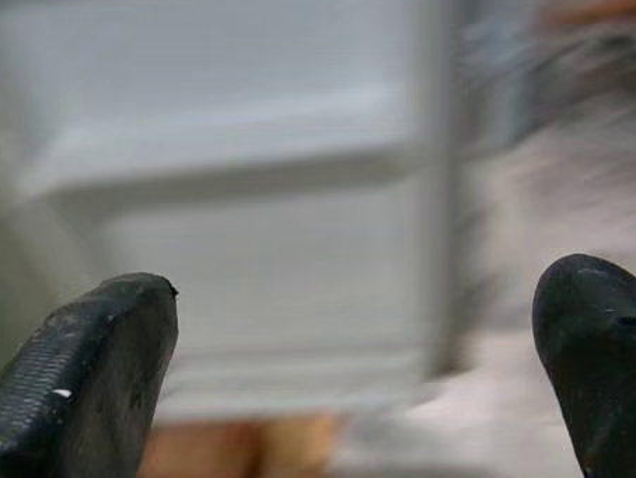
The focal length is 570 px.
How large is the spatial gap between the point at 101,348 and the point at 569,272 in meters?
0.073

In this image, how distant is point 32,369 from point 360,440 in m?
0.926

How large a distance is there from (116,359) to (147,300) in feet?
0.052

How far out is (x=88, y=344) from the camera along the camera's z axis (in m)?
0.068

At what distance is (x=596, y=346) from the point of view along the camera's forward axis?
0.258 feet

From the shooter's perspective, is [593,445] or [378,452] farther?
[378,452]

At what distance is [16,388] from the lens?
0.199 feet

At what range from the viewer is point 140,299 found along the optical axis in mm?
84

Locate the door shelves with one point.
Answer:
(217, 160)

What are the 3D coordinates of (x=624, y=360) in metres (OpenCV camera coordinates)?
(0.040, 0.016, 0.073)

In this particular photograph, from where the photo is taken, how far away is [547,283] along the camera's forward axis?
98 millimetres

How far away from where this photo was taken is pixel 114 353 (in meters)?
0.072

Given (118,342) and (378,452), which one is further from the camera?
(378,452)

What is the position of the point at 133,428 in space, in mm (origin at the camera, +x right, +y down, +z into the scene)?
(-26, 27, 79)

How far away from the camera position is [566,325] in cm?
8.7

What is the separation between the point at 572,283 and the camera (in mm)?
91

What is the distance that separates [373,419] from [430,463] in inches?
4.74
